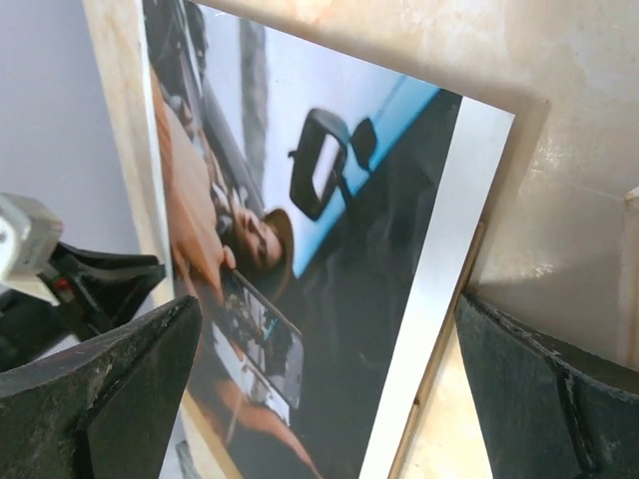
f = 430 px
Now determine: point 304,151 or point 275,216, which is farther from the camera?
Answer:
point 275,216
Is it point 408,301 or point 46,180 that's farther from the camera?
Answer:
point 46,180
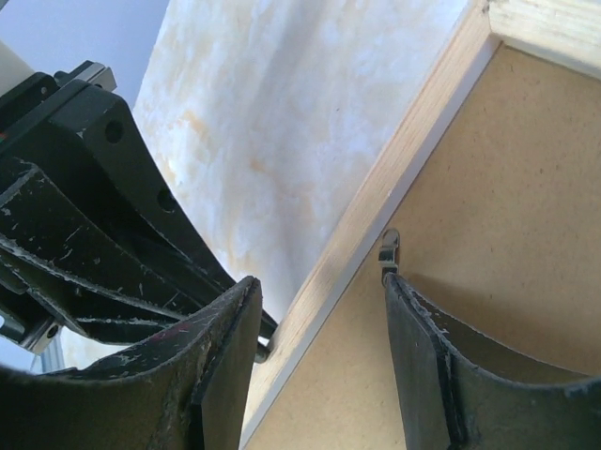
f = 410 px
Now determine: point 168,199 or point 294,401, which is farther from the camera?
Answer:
point 294,401
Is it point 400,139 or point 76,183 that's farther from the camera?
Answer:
point 400,139
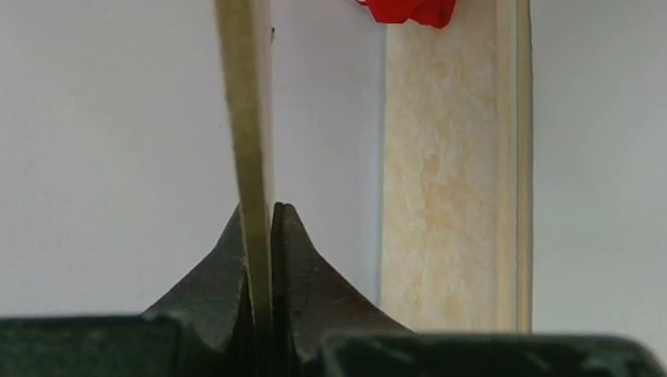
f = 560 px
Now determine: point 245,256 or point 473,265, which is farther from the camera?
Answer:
point 473,265
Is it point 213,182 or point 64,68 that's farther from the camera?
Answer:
point 213,182
